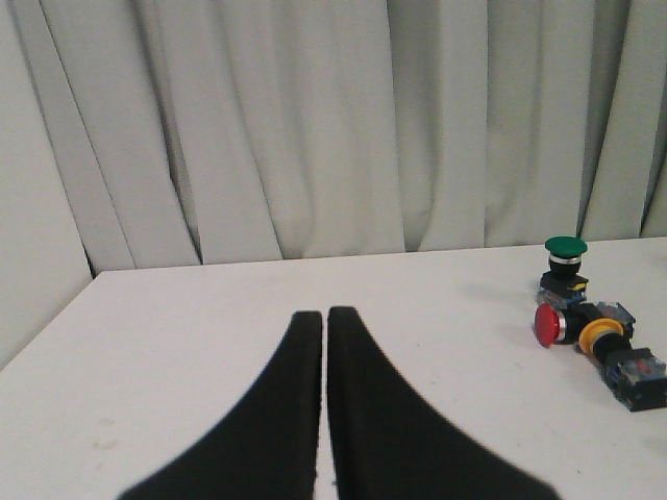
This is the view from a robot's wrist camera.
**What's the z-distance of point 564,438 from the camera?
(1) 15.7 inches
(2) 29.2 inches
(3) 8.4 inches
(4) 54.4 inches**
1

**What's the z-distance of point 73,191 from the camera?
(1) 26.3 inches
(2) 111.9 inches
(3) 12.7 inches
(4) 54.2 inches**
1

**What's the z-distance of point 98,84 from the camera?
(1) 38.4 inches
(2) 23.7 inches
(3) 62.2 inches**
2

